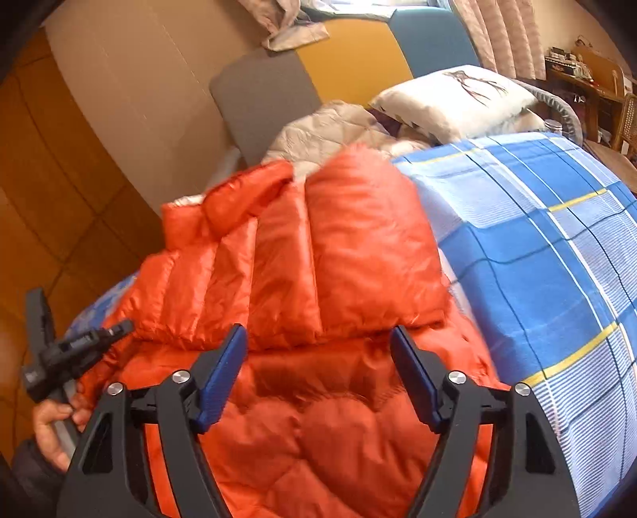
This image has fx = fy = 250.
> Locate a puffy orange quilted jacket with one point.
column 338, row 247
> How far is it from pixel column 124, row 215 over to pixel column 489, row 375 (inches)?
roughly 65.9in
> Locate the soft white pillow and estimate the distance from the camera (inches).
column 458, row 99, 17.9in
